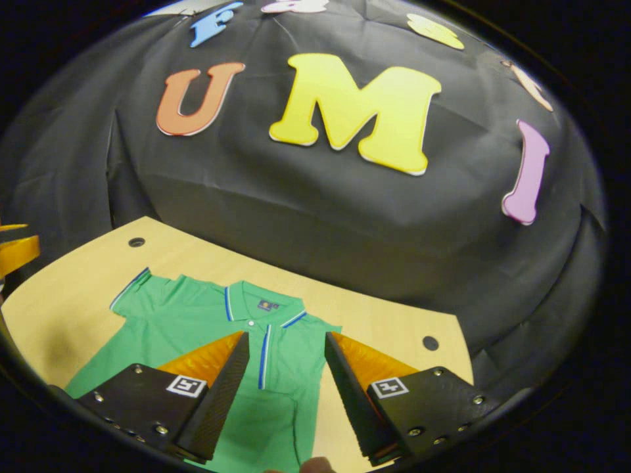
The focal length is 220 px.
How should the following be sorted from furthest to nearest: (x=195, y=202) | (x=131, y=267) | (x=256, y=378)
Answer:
(x=195, y=202) → (x=131, y=267) → (x=256, y=378)

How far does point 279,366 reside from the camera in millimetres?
282

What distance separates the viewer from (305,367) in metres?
0.292

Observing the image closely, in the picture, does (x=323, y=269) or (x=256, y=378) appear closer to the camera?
(x=256, y=378)

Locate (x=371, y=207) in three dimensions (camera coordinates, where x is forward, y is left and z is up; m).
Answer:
(0.450, -0.125, 0.071)

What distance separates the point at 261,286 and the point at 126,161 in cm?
70.9

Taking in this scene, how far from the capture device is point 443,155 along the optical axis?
0.365 metres

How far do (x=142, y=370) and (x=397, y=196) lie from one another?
0.485m

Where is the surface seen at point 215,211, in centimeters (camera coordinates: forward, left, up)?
(53.7, 27.6, 8.0)

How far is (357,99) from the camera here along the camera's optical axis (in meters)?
0.364

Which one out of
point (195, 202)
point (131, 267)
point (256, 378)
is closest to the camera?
point (256, 378)

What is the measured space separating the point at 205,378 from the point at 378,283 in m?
0.518

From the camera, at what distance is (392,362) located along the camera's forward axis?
0.302 ft

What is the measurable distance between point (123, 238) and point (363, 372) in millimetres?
737

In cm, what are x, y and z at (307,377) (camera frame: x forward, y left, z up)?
(27.3, 0.5, -26.0)

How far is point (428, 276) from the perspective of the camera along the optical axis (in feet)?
1.597

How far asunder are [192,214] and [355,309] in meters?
0.547

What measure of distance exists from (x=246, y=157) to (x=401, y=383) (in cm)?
53.3

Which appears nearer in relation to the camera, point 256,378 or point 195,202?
point 256,378

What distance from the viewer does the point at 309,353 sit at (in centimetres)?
32.4

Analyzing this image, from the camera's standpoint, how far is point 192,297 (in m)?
0.366

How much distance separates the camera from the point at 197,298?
1.212 ft

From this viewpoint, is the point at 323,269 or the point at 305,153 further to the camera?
the point at 323,269
